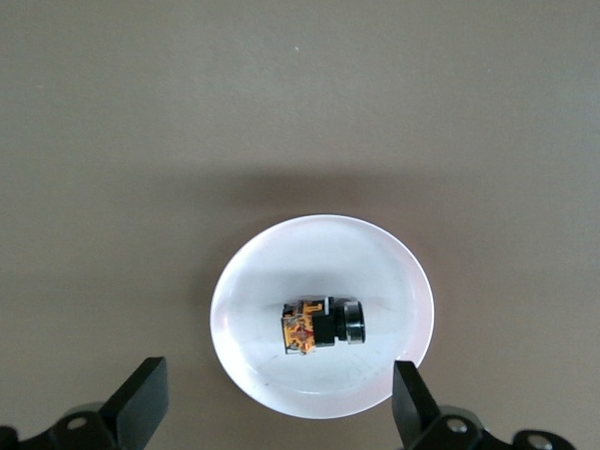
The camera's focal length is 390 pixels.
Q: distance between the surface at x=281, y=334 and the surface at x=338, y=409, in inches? 3.5 inches
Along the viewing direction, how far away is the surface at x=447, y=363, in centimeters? 35.2 centimeters
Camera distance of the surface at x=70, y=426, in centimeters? 10.3 centimeters
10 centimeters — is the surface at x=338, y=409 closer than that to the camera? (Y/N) N
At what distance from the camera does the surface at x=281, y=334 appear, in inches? 13.4 inches
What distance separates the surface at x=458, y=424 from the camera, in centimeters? 10.2 centimeters
